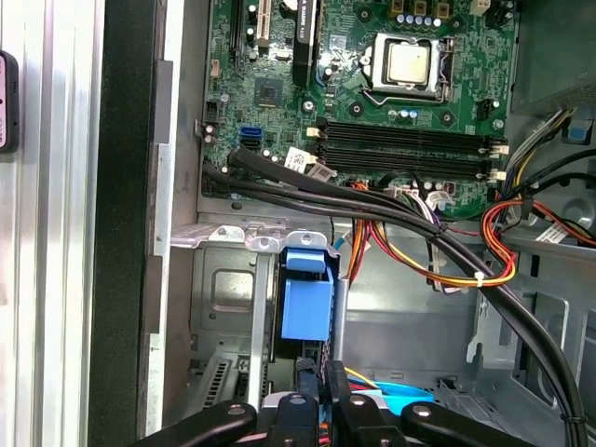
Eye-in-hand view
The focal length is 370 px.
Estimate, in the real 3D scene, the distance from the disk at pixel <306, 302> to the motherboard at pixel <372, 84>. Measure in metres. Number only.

0.203

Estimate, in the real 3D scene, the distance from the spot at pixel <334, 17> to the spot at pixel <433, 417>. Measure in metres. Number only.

0.290

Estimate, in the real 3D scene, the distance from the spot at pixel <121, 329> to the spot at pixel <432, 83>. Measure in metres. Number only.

0.280

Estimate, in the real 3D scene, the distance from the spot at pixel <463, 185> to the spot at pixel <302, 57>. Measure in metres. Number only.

0.171

